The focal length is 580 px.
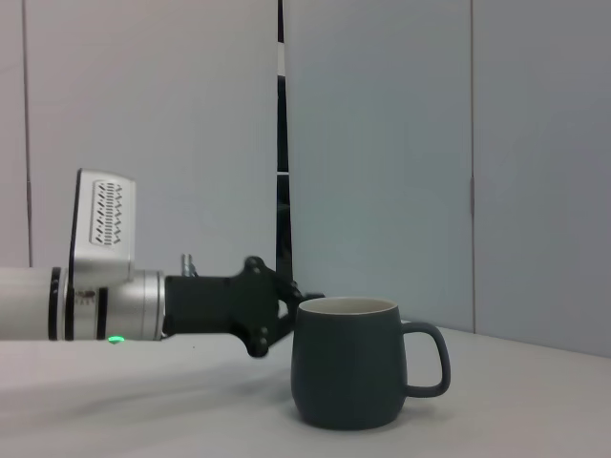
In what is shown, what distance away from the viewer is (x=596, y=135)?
621 mm

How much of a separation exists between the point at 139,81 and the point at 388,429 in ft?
2.15

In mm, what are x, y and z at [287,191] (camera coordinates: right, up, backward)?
(-44, 72, -1059)

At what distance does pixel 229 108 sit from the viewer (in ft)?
3.19

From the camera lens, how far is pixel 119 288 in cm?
42.9

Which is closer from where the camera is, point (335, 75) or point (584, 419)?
point (584, 419)

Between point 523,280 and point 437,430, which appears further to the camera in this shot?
point 523,280

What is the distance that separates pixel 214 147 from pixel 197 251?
0.17 m

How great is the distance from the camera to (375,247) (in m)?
0.88

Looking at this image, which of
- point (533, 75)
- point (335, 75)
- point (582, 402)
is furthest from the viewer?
point (335, 75)

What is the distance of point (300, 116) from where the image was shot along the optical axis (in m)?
1.00

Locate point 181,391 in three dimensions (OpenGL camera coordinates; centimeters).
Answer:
(-11.9, -14.7, -53.0)

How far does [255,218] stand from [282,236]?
0.07 meters

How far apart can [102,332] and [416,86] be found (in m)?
0.55

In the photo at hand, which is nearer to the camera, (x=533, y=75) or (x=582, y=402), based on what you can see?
(x=582, y=402)

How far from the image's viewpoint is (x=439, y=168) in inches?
30.70

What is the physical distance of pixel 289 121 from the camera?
1.03m

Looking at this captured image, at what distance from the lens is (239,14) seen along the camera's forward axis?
0.98 m

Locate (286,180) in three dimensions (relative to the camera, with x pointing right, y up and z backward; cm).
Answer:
(-4.6, 9.1, -105.6)

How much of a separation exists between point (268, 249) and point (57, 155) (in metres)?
0.39

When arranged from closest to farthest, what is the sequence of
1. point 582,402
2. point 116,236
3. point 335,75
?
point 116,236, point 582,402, point 335,75

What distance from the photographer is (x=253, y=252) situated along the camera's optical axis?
101.4 centimetres

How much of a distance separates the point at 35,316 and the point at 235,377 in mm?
220
